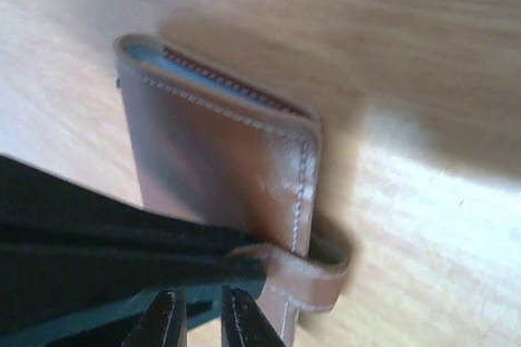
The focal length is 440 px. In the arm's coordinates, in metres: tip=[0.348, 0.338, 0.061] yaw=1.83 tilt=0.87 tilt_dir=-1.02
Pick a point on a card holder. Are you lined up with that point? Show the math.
Card holder: pixel (228, 150)
Where the gripper would land if it went straight down: (309, 229)
Gap right in the picture ≈ -0.026 m
Gap up in the picture ≈ 0.013 m
Picture right, in the arm's axes = (cos(yaw), sin(yaw)) = (cos(1.83), sin(1.83)) = (-0.256, 0.967)
Picture up, in the arm's axes = (-sin(yaw), cos(yaw)) = (-0.967, -0.256)
Move = gap right × picture right + gap up × picture up = -0.026 × (-0.256, 0.967) + 0.013 × (-0.967, -0.256) = (-0.006, -0.028) m
Target = tip + move = (0.348, 0.338) + (-0.006, -0.028) = (0.342, 0.310) m
Distance to move = √((-0.006)² + (-0.028)²) = 0.029 m
Lined up (within 0.02 m)? 0.029 ≥ 0.02, so no
